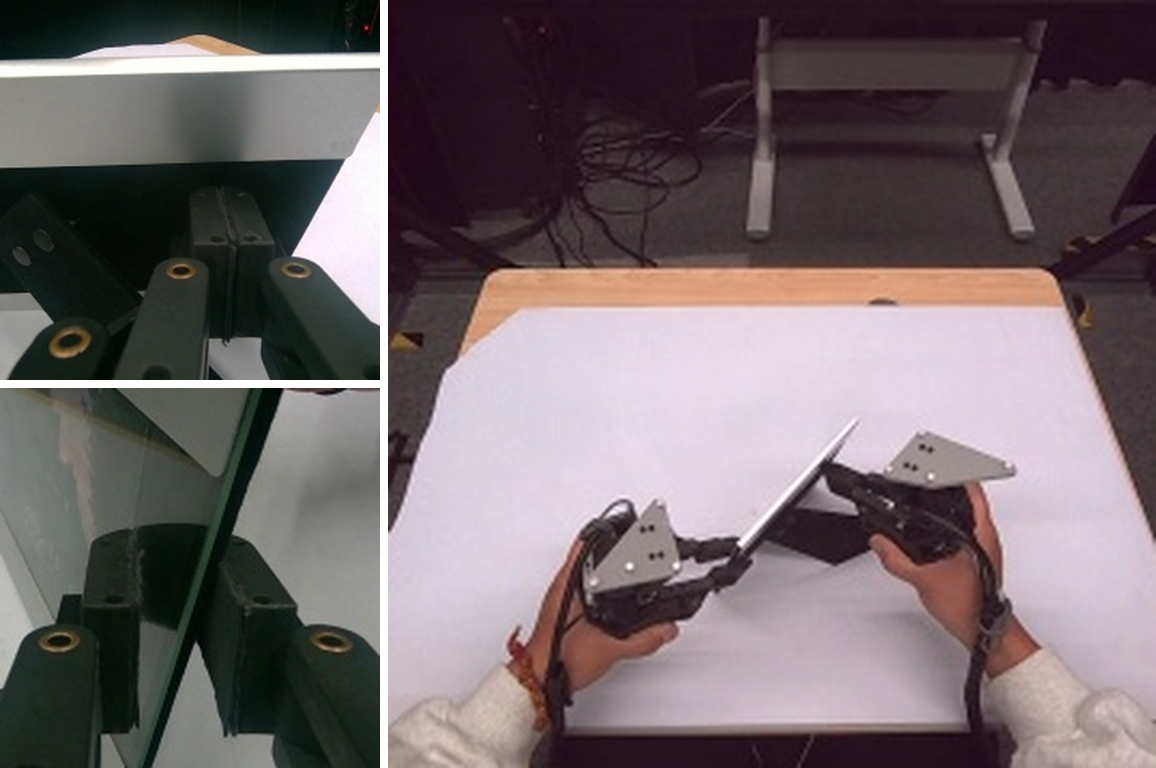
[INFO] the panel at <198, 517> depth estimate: 8.3 cm
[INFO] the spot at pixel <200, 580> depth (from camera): 8.8 cm
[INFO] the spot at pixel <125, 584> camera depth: 8.8 cm
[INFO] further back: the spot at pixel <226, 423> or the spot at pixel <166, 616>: the spot at pixel <166, 616>
